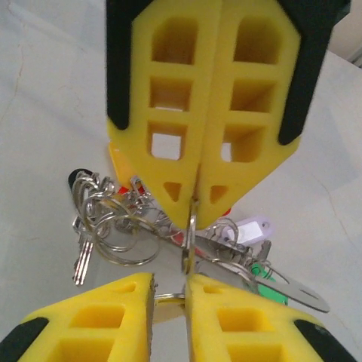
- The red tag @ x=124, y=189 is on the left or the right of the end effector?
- Left.
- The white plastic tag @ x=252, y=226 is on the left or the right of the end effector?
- Right.
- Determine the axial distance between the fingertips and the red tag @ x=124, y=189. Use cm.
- 13.1 cm.
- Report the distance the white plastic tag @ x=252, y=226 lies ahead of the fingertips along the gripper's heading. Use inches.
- 5.9 in.
